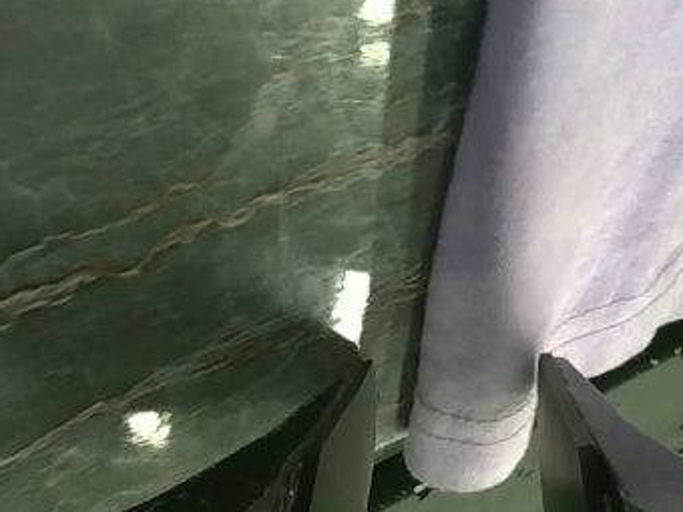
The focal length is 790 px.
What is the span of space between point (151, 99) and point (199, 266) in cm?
2.7

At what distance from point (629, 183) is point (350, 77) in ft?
0.248

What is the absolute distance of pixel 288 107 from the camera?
0.108 metres

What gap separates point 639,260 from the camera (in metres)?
0.172

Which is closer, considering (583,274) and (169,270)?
(169,270)

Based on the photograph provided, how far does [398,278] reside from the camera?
0.462 ft

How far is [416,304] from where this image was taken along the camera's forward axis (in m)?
0.149

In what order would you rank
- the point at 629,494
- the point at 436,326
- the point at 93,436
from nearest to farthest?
the point at 629,494
the point at 93,436
the point at 436,326

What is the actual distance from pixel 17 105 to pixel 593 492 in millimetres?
75

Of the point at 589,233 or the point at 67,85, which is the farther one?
the point at 589,233

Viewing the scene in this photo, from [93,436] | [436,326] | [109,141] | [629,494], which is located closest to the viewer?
[629,494]

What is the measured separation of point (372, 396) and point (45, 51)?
8.2cm

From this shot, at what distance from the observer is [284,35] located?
0.334 ft

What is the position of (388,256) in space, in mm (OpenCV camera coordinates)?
(8, 0, 136)

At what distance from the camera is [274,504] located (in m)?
0.082

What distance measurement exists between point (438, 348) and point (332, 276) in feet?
0.096

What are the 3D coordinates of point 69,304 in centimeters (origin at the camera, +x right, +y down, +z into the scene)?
(-3.5, 0.6, 10.7)

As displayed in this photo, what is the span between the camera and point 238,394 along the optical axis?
0.135 m

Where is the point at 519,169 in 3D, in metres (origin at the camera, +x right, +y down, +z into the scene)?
(0.029, -0.014, 0.126)

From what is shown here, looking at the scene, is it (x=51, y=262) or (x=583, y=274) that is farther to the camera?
(x=583, y=274)

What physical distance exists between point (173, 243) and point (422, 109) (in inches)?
1.66

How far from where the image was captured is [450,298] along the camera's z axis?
142 mm

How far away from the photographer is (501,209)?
13.0 cm
